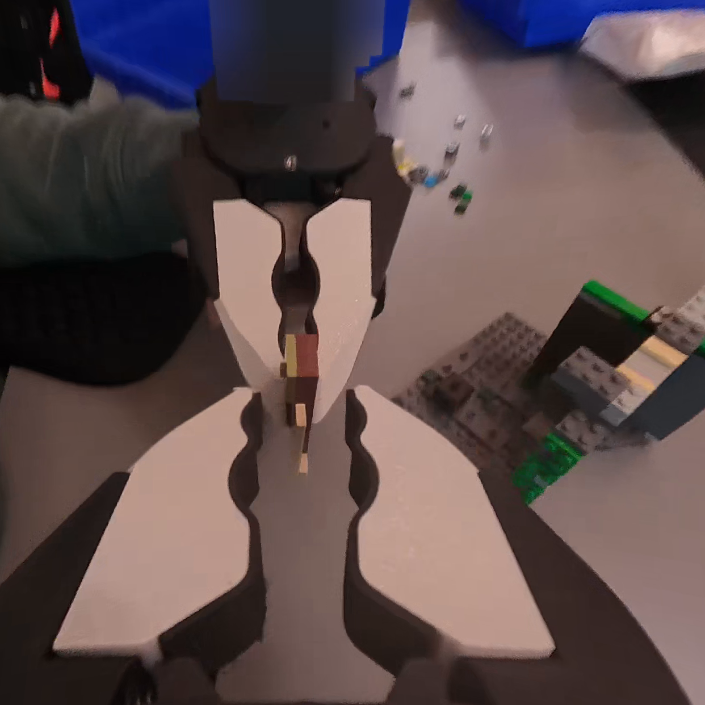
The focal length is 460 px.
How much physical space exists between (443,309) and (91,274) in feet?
0.838

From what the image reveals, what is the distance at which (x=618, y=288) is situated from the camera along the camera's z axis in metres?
0.363

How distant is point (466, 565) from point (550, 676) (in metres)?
0.019

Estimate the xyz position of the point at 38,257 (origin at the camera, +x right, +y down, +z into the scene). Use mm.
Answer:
(-226, -66, 318)

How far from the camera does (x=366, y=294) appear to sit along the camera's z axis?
19.0 cm

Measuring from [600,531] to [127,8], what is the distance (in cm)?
62.4

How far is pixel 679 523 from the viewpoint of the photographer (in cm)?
25.2

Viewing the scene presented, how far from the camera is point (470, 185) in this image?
1.442 ft

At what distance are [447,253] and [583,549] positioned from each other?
0.764ft

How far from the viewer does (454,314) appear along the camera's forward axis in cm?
34.1

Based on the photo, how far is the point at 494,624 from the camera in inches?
2.47

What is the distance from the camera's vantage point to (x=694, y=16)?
21.32 inches

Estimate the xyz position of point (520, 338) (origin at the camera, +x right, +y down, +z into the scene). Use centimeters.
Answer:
(11.1, -0.5, 32.8)

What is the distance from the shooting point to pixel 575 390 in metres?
0.205

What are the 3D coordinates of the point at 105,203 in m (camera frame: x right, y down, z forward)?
(-0.158, -0.092, 0.293)

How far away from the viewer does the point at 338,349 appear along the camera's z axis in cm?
18.1

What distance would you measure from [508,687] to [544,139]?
513 mm
